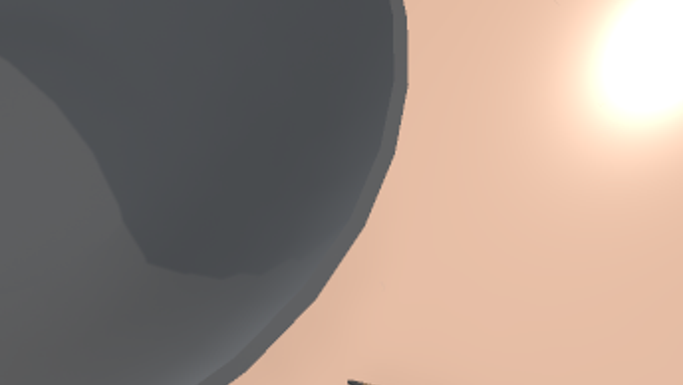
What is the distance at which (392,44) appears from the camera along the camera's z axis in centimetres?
16.0

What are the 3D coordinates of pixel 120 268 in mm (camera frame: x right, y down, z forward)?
(-52, 18, 187)

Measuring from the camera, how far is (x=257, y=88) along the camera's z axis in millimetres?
199

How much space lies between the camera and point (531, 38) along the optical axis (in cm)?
24.5

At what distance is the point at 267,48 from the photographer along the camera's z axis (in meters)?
0.200

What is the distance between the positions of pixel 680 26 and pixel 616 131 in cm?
5.4

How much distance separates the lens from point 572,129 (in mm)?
232

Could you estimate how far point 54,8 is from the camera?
21.8 cm

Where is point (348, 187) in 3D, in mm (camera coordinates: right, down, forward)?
(1, -1, 152)

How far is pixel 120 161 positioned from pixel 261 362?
0.204ft

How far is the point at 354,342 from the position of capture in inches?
7.60

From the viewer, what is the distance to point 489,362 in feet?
0.641
